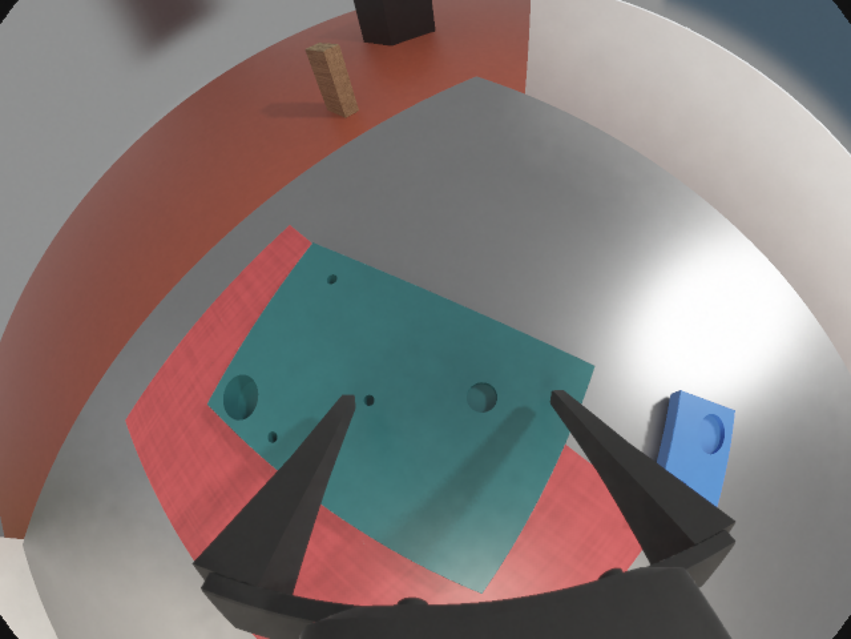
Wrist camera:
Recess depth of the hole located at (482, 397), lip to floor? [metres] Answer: ~0.005 metres.
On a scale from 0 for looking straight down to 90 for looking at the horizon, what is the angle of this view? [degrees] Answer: ~25 deg.
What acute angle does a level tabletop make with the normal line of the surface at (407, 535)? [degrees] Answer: ~90 deg.
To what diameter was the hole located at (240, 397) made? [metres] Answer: ~0.031 metres.
